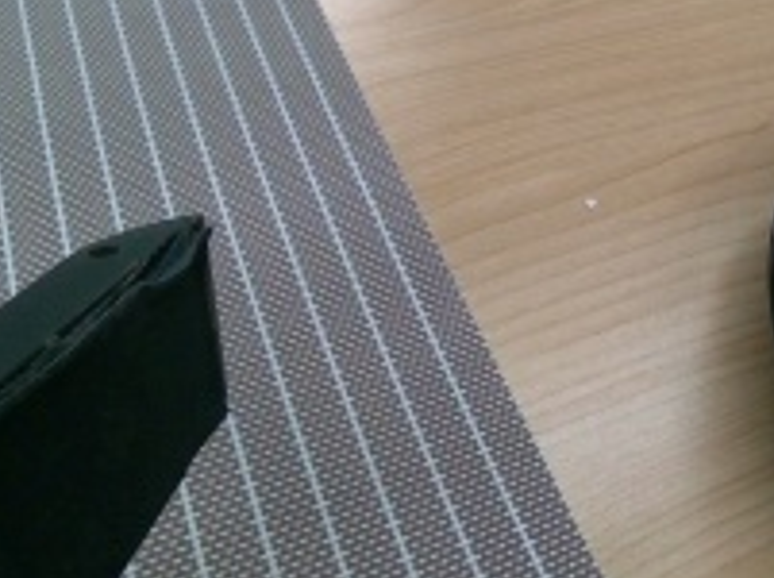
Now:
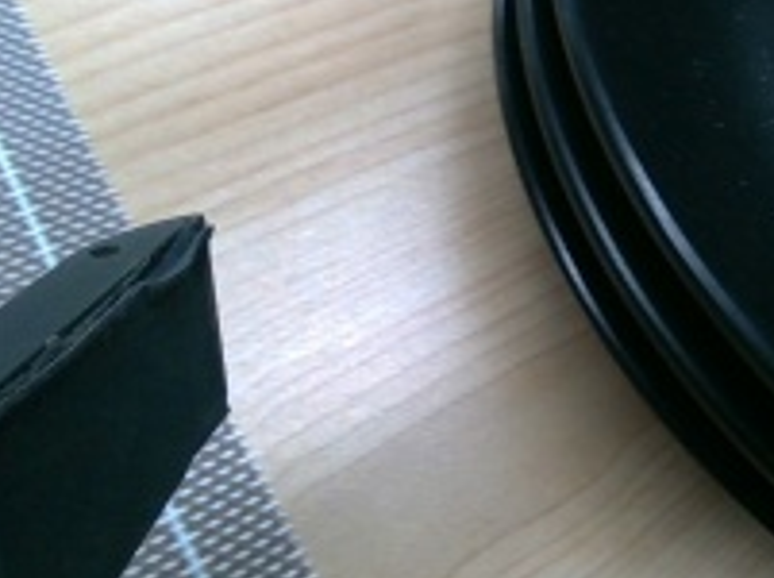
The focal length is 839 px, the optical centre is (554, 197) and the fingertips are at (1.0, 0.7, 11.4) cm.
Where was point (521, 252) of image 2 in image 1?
[772, 455]
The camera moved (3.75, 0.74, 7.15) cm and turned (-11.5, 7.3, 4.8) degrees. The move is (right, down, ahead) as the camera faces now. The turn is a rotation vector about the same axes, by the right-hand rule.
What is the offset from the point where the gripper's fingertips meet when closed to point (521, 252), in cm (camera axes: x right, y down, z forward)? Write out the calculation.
Match in image 1: (772, 455)
Lens distortion: small
With the camera's turn undone = (772, 455) rotated by (11.5, -7.3, -4.8) degrees = (667, 262)
Disparity in x = 667 - 521 = 146 px
Pixels from centre = 667 - 554 = 113 px
Depth = (focal length · move right - pixels from centre · move ahead) / disparity = (839 · 3.75 - 113 · 7.15) / 146 = (3146.25 - 807.95) / 146 = 2338.3 / 146 = 16.0 cm
Right of the camera = (x - centre x) · depth / focal length = (521 - 554) · 16.0 / 839 = -0.6 cm
Down from the camera = (y - centre y) · depth / focal length = (252 - 197) · 16.0 / 839 = 1.0 cm
Offset = (right, down, depth) - fingertips = (-0.6, 1.0, 16.0) - (1.0, 0.7, 11.4) = (-1.6, 0.3, 4.6) cm
Between the fingers? no
